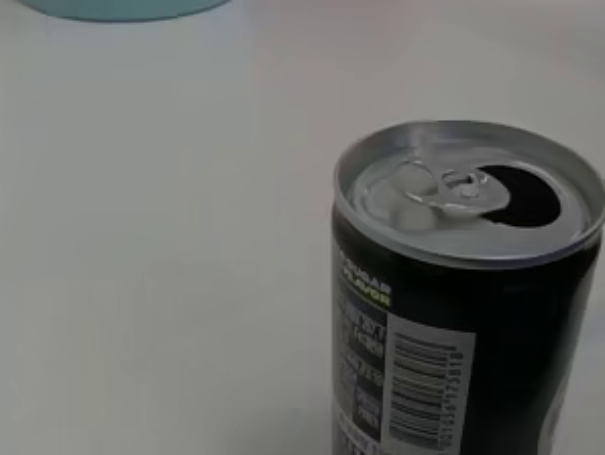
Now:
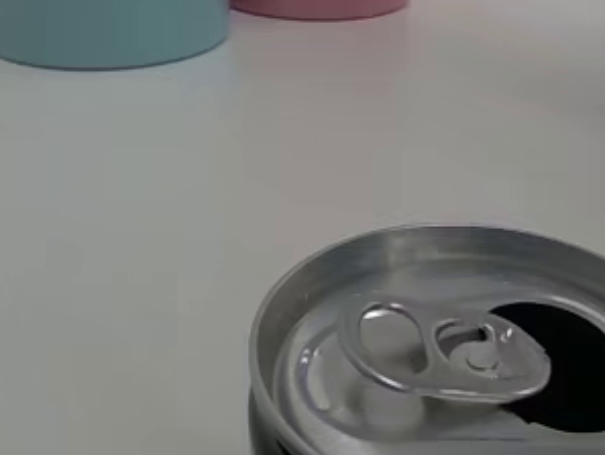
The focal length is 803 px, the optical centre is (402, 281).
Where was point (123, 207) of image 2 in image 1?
[171, 138]
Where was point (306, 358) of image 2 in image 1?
[366, 191]
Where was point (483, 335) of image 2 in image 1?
[470, 180]
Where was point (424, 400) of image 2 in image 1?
[435, 212]
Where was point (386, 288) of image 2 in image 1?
[412, 155]
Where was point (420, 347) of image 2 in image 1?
[433, 186]
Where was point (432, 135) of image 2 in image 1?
[431, 74]
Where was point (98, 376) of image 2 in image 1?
[172, 266]
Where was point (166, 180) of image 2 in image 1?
[204, 116]
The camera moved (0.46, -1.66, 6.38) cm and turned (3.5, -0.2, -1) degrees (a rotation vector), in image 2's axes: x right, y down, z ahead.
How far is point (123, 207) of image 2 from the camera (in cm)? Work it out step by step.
Same point in image 1: (171, 138)
Lens distortion: small
Corrected for the turn = (171, 138) rotated by (-3.5, 0.2, 1) degrees = (178, 184)
Disparity in x = 178 - 123 = 55 px
Pixels from centre = 178 - 402 = -224 px
Depth = (focal length * move right - pixels from centre * move ahead) / disparity = (803 * 0.46 - (-224) * 6.38) / 55 = (369.38 - (-1429.12)) / 55 = 1798.5 / 55 = 32.7 cm
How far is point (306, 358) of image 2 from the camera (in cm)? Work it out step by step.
Same point in image 1: (366, 191)
Lens distortion: small
Corrected for the turn = (366, 191) rotated by (-3.5, 0.2, 1) degrees = (370, 240)
Disparity in y = 240 - 358 = -118 px
Pixels from centre = 240 - 281 = -41 px
Depth = (focal length * move down - pixels from centre * move ahead) / disparity = (803 * (-1.66) - (-41) * 6.38) / (-118) = (-1332.98 - (-261.58)) / (-118) = -1071.4 / (-118) = 9.1 cm
